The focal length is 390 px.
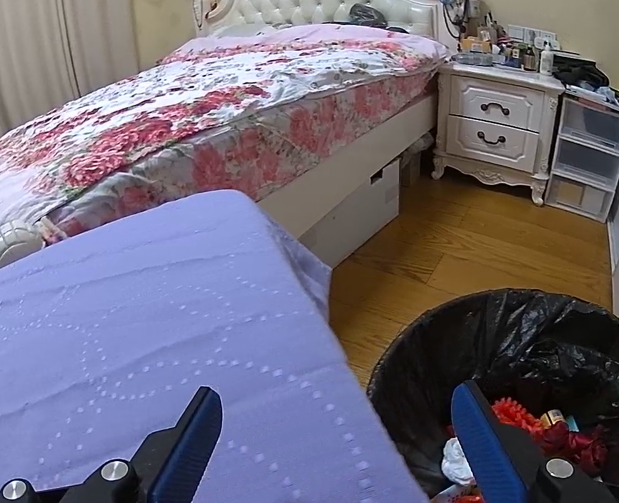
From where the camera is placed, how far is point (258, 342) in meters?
0.20

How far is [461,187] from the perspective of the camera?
1646mm

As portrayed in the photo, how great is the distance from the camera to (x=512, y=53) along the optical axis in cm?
143.3

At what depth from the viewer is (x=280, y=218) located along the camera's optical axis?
90.5cm

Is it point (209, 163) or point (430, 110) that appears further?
point (430, 110)

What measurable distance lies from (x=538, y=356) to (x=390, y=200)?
116.8 centimetres

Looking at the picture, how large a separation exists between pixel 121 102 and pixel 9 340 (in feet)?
3.13

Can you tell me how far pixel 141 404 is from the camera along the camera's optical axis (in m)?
0.17

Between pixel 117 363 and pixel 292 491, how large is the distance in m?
0.13

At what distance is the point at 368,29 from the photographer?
1.47 meters

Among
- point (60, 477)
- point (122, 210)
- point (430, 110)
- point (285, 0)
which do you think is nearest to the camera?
point (60, 477)

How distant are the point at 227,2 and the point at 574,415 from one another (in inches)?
111.57

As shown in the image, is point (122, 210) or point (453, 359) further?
point (122, 210)

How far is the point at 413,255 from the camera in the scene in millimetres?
1270

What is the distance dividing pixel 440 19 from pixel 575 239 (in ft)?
4.07

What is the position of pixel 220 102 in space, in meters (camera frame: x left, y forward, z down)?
(0.186, 0.737, -0.310)

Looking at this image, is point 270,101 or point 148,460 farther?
point 270,101

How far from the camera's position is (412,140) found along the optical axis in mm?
1480

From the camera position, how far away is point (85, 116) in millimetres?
945

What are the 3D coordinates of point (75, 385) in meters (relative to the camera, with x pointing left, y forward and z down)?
(0.137, 0.183, 0.073)

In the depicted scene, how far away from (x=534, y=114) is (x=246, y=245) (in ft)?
4.96

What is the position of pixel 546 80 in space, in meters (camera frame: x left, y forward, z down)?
(-0.951, 1.252, -0.743)

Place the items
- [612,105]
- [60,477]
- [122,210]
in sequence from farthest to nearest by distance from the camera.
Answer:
[612,105] → [122,210] → [60,477]
